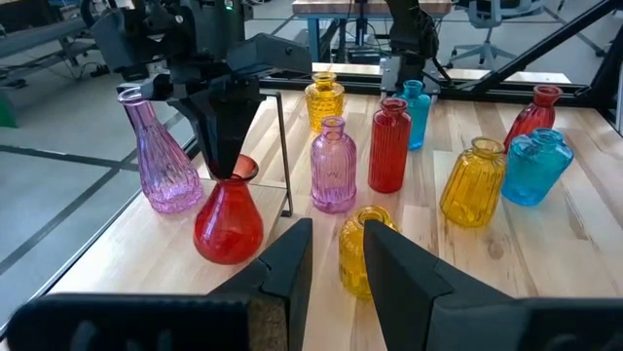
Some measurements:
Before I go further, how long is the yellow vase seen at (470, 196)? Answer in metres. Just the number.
0.11

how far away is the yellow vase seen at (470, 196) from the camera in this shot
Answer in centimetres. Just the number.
38

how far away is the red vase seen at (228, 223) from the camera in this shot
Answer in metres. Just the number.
0.29

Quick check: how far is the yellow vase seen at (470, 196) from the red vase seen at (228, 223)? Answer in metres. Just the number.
0.29

